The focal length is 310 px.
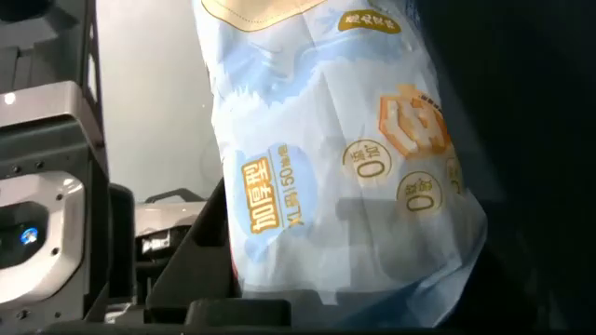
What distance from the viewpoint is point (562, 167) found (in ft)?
0.52

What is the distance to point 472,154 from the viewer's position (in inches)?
6.84

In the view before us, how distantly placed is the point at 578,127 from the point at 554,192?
3.9 centimetres

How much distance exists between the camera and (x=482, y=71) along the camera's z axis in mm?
187

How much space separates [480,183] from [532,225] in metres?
0.03

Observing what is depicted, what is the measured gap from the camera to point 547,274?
0.487 feet

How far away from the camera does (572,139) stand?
6.38 inches

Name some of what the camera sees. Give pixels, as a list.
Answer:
- small pack [335,167]

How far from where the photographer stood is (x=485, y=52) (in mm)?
191

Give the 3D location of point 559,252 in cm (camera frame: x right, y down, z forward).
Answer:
(12.8, 4.1, 14.9)

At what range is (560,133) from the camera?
0.16m

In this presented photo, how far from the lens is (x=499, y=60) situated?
18.6 cm

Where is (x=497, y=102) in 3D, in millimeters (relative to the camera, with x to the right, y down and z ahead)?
(117, -38, 179)

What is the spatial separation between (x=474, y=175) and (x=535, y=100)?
0.184 feet
